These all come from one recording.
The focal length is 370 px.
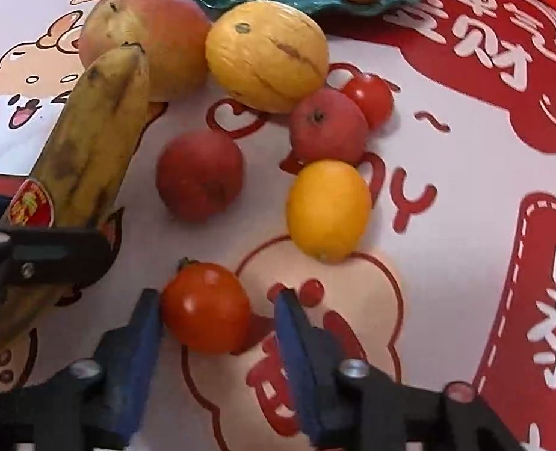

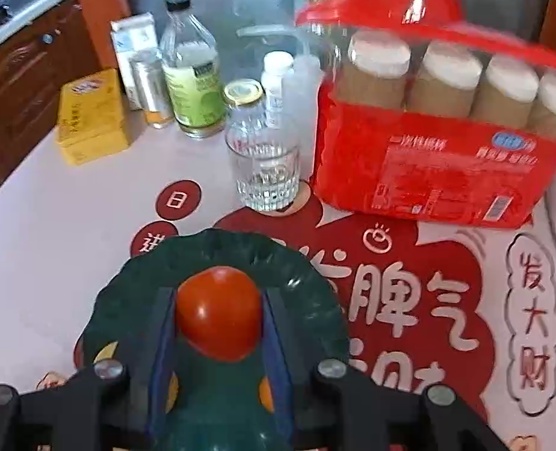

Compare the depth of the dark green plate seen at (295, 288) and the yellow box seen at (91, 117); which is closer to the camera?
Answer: dark green plate
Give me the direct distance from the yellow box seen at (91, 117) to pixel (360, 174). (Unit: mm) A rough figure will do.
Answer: 380
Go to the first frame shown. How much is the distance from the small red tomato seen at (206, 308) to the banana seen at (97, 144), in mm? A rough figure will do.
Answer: 66
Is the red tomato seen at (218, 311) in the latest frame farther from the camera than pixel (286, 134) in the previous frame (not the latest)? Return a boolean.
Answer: False
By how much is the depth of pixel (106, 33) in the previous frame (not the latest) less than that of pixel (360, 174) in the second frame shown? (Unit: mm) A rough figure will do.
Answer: 231
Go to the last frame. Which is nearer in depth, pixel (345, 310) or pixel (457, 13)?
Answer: pixel (457, 13)
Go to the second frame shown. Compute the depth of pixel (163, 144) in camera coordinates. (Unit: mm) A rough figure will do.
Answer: 495
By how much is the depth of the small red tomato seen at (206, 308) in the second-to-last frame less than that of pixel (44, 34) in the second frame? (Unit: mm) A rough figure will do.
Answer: 987
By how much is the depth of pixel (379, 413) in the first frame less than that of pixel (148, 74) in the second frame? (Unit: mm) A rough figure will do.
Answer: 381
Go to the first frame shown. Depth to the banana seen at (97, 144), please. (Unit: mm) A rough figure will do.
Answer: 111
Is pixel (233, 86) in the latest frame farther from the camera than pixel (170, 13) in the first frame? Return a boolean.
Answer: True
